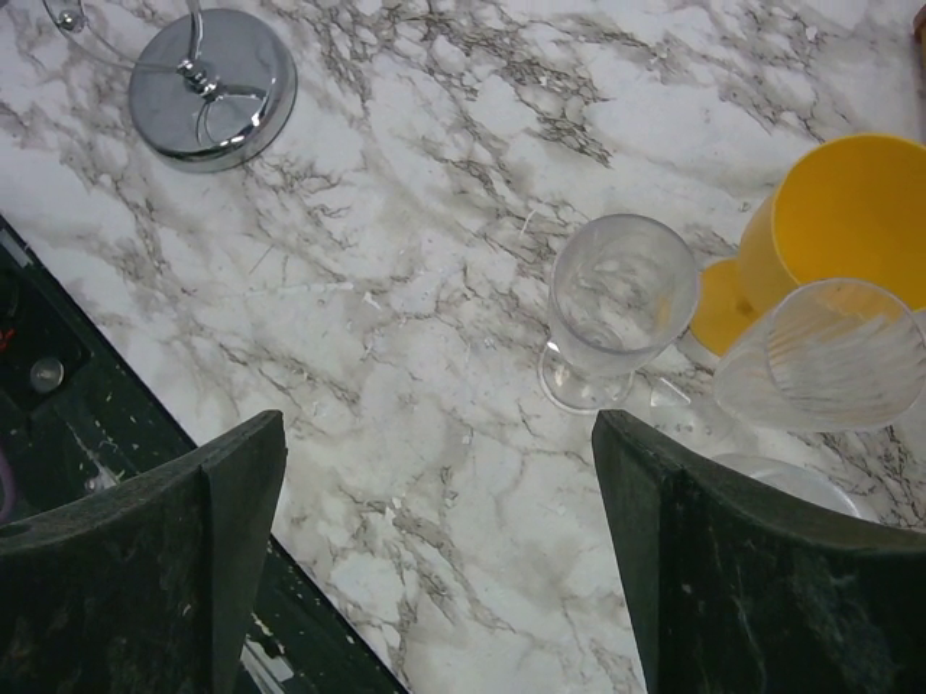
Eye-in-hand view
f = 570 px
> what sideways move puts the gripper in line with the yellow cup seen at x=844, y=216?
7.6 inches right.
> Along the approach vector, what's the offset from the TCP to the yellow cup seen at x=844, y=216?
5.5 inches.
